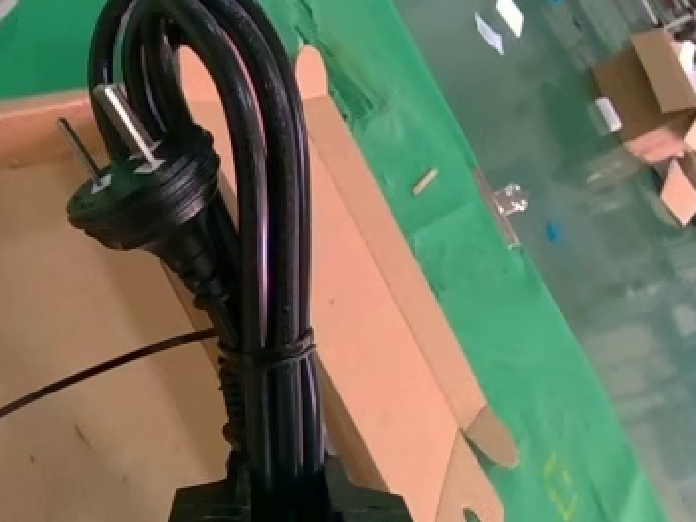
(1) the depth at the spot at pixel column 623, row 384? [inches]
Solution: 124.7 in.
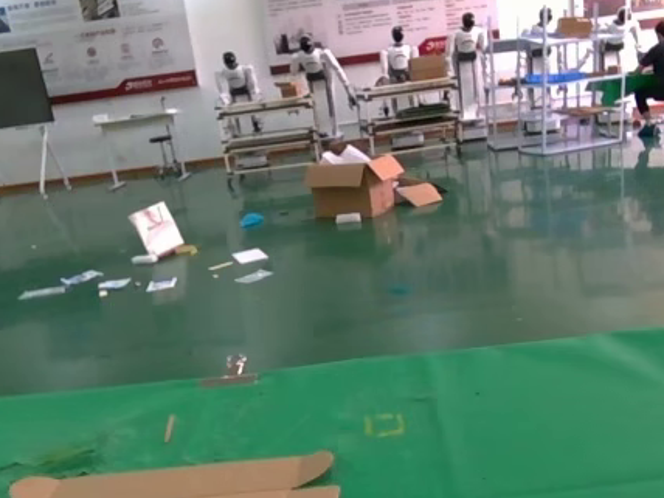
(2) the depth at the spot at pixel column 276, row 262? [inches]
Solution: 155.4 in.
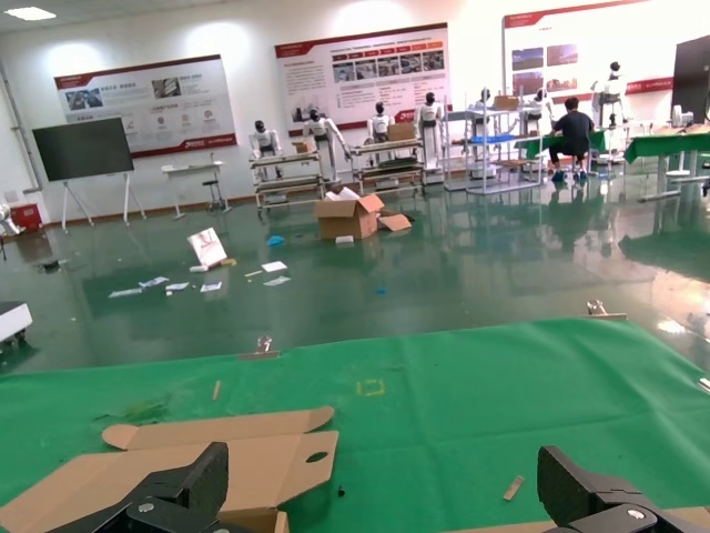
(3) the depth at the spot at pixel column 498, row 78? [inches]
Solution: 267.0 in.
